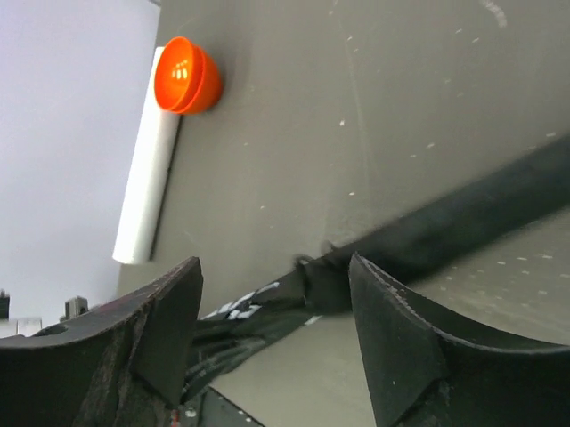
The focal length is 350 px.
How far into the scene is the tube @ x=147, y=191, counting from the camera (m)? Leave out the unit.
0.640

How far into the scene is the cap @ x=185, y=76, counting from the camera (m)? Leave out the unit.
0.563

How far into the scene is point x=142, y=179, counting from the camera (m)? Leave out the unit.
0.634

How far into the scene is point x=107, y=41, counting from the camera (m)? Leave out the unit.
0.737

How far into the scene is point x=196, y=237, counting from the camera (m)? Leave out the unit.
0.591

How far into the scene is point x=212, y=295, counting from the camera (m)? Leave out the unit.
0.551

